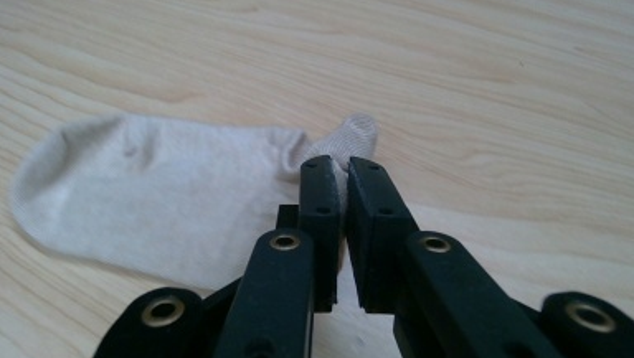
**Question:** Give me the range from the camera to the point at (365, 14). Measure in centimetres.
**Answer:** ~26.0 centimetres

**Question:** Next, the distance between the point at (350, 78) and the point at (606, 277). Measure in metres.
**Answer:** ~0.156 metres

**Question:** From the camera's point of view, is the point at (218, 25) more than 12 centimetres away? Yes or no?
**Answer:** Yes

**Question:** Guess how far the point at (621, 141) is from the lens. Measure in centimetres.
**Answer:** ~20.1 centimetres

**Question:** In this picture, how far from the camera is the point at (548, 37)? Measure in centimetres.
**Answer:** ~26.0 centimetres

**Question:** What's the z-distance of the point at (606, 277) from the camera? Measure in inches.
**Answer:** ~5.9 inches

